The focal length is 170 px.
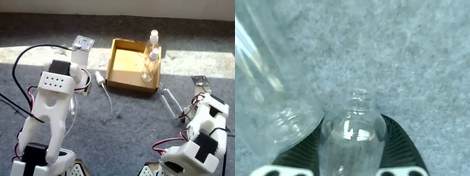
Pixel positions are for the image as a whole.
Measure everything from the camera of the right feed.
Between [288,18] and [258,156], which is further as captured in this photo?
[258,156]

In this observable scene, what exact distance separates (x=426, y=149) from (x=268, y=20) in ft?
0.457

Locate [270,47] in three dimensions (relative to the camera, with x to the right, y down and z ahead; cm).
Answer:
(-5.2, -2.5, 10.0)

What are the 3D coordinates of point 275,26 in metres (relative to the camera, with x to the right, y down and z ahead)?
(-0.047, -0.036, 0.096)

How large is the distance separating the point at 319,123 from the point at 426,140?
0.262 feet

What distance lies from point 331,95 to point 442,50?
0.252ft

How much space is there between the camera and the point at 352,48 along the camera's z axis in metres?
0.101

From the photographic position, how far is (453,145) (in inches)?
5.01

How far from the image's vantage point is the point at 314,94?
0.363 ft

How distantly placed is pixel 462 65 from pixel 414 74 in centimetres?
3.1

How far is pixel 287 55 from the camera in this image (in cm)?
10.2

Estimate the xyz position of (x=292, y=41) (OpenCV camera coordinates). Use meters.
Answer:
(-0.038, -0.028, 0.099)

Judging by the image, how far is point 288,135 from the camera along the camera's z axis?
112 mm

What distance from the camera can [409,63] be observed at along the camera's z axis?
0.105 meters

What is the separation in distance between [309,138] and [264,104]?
4.3 cm

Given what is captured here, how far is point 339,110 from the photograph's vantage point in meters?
0.110

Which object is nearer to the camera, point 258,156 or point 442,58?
point 442,58

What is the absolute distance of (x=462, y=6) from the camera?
9.5 centimetres

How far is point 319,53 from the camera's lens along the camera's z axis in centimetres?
10.2

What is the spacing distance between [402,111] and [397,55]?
3.9 centimetres
